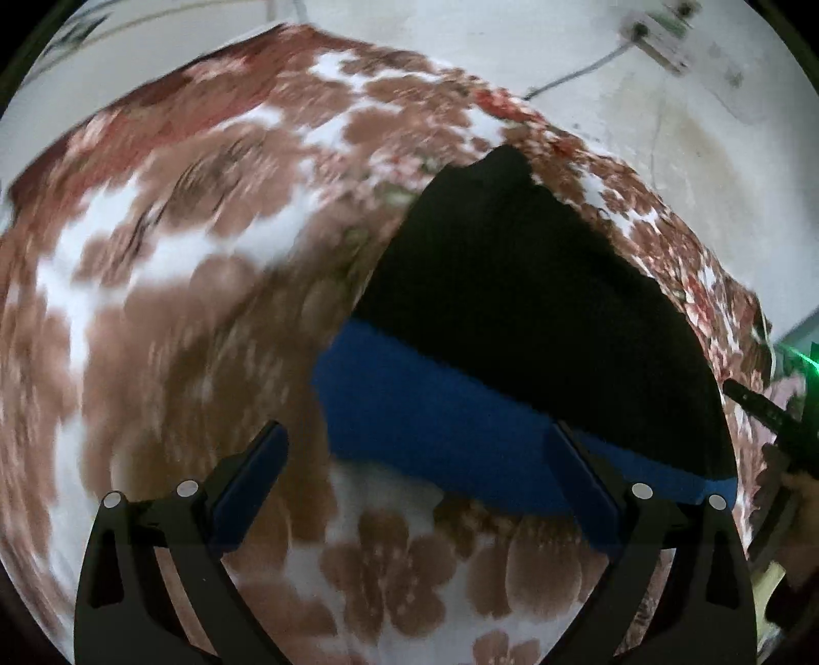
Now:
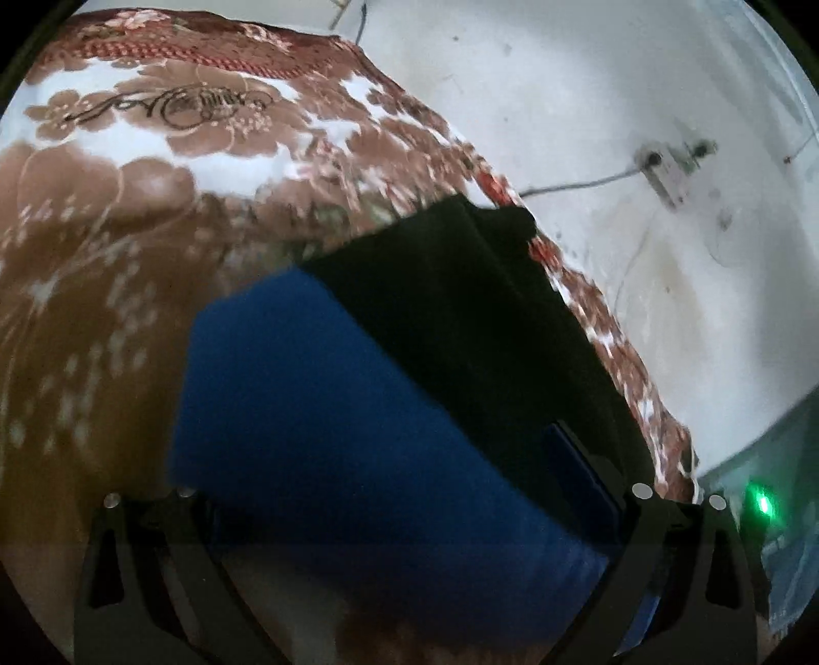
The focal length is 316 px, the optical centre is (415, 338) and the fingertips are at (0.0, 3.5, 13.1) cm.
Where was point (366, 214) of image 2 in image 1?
[385, 207]
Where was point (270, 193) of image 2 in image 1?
[306, 237]
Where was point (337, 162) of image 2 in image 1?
[343, 170]
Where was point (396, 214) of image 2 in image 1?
[410, 191]
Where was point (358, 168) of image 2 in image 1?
[362, 163]
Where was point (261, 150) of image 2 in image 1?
[282, 197]
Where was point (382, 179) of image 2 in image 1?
[386, 161]
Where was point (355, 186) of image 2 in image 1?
[366, 186]
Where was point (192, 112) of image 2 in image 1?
[208, 194]
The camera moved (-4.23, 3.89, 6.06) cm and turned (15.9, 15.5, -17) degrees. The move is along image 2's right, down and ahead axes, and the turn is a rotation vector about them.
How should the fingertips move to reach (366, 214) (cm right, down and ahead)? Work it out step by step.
In image 1: (385, 207)
Lens distortion: small
Corrected for the turn = (385, 207) rotated by (-15.9, -15.5, 17) degrees = (328, 282)
Disparity in y = 282 - 214 = 68 px
Pixels from centre = 282 - 338 = -56 px
Depth = (focal length × move down - pixels from centre × move ahead) / disparity = (316 × 3.89 - (-56) × 6.06) / 68 = (1229.24 - (-339.36)) / 68 = 1568.6 / 68 = 23.1 cm
Right of the camera ≈ -3.8 cm
Down from the camera ≈ -9.7 cm
From the fingertips = (right, down, depth) - fingertips = (-3.8, -9.7, 23.1) - (0.0, 3.5, 13.1) = (-3.8, -13.2, 10.0) cm
Would the fingertips close on that exact spot? no
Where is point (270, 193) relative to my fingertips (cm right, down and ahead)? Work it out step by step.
In image 1: (306, 237)
Lens distortion: too large to triangulate
Depth by eye ≈ 16.5 cm
Right of the camera ≈ -8.9 cm
Down from the camera ≈ -8.9 cm
From the fingertips = (right, down, depth) - fingertips = (-8.9, -8.9, 16.5) - (0.0, 3.5, 13.1) = (-8.9, -12.4, 3.4) cm
Would the fingertips close on that exact spot? no
